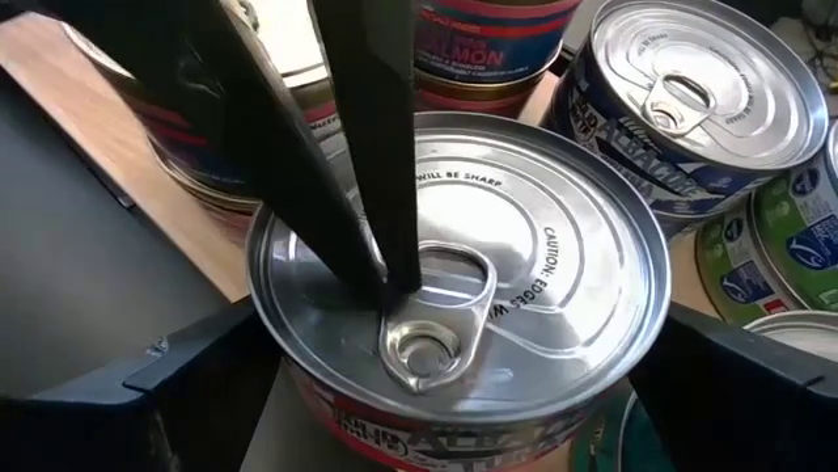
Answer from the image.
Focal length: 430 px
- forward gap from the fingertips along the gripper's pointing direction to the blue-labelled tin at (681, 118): 1.8 inches
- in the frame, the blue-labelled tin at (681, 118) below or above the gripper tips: above
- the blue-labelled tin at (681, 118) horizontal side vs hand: right
